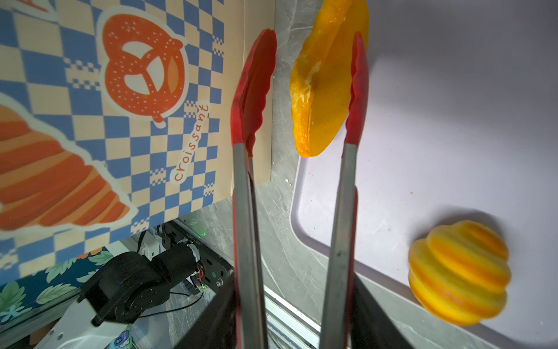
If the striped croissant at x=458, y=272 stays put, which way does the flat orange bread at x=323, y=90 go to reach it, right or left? Right
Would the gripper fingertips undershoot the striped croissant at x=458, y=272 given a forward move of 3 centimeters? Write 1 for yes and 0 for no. 1
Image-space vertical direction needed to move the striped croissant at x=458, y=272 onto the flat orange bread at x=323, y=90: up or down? Up
